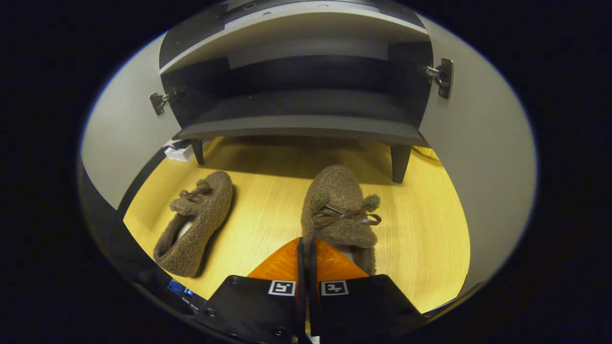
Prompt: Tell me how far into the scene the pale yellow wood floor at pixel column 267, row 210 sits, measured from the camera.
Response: ~24.0 centimeters

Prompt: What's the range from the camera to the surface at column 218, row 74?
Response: ~29.4 centimeters

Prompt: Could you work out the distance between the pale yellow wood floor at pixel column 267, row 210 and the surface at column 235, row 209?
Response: ~6.0 centimeters

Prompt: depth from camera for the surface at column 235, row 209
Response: ~24.2 centimeters

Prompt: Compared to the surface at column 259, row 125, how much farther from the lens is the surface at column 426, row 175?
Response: ~6.5 centimeters

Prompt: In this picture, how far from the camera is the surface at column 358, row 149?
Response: ~33.3 centimeters

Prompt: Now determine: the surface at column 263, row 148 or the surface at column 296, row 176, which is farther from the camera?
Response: the surface at column 263, row 148

